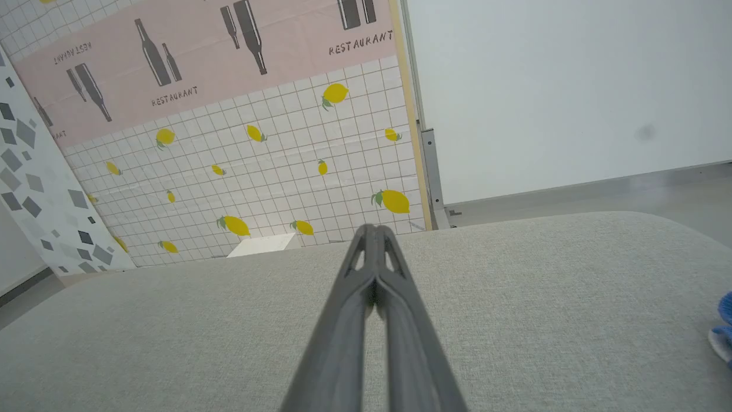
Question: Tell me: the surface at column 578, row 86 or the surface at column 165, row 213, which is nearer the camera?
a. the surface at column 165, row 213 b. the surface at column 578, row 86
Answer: b. the surface at column 578, row 86

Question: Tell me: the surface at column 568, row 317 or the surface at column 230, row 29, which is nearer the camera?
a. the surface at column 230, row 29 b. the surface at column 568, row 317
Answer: b. the surface at column 568, row 317

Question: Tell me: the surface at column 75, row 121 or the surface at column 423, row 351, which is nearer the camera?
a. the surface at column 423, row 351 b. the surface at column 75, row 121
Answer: a. the surface at column 423, row 351

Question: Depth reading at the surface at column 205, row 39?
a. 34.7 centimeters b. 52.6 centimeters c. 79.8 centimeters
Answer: c. 79.8 centimeters

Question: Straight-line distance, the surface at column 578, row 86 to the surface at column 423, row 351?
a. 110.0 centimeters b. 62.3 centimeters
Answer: a. 110.0 centimeters

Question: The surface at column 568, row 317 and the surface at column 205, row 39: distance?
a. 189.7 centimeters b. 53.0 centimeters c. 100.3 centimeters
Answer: c. 100.3 centimeters

